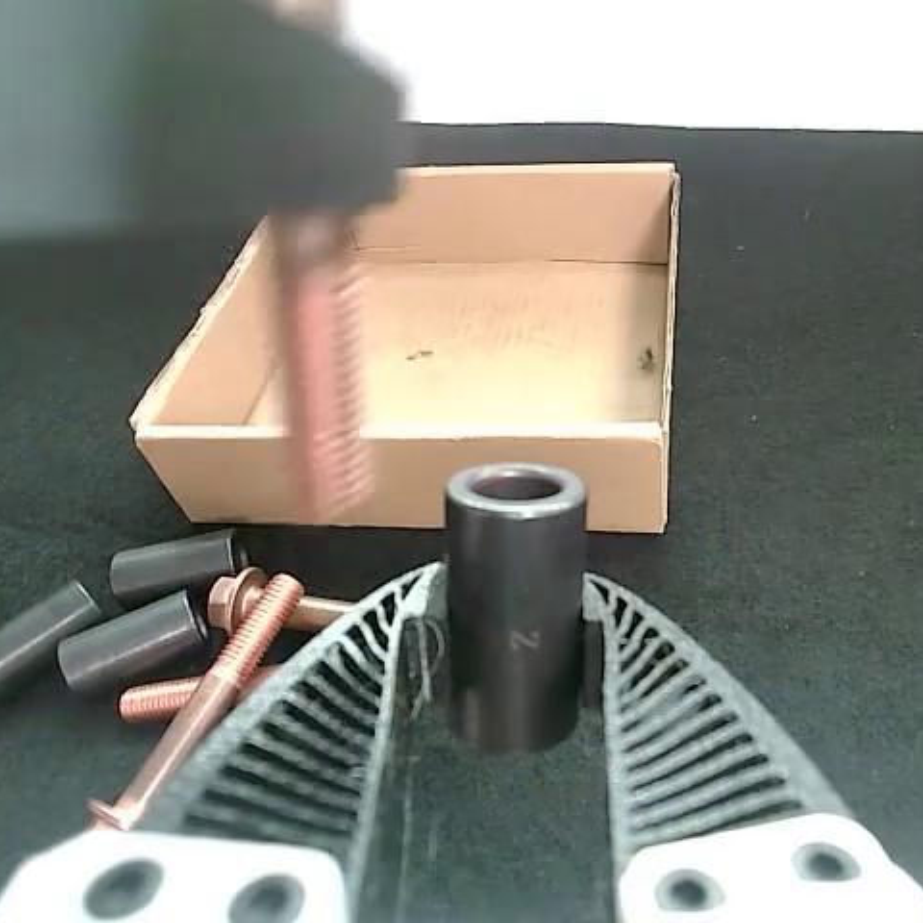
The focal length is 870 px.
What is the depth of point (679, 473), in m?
0.29
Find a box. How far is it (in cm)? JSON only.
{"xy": [410, 452], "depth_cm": 25.3}
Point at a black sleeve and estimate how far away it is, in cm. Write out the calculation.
Location: (512, 600)
Endpoints: (506, 751), (520, 465)
Apparent size = √((520 − 506)² + (751 − 465)²) = 286 px
Physical size ≈ 4.0 cm
Depth = focal length × physical size / apparent size = 870 × 4.0 / 286 = 12.2 cm
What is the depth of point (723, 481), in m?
0.28
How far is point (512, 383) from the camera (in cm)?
32.9
